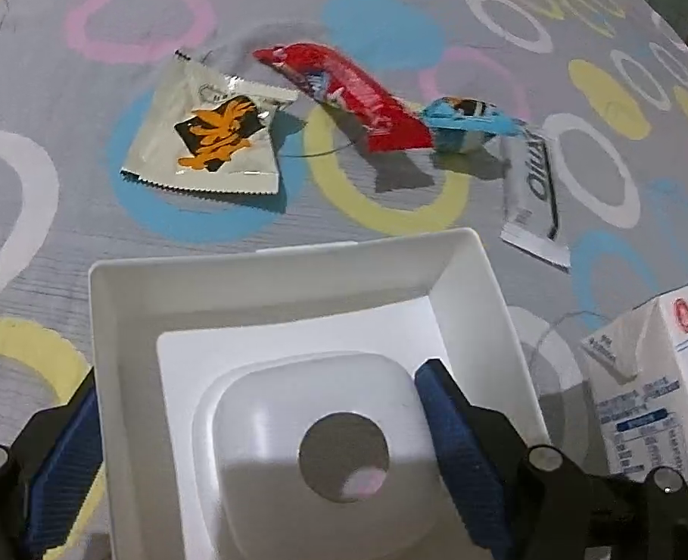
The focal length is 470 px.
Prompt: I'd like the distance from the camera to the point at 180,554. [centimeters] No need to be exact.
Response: 9 centimeters

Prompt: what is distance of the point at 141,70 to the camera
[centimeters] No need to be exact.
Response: 22 centimeters

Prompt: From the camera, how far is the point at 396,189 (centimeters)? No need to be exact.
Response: 24 centimeters

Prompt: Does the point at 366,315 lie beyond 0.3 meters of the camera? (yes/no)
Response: No

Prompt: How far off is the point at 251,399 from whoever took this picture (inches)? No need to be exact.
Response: 4 inches

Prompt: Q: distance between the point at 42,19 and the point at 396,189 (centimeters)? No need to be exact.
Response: 25 centimeters

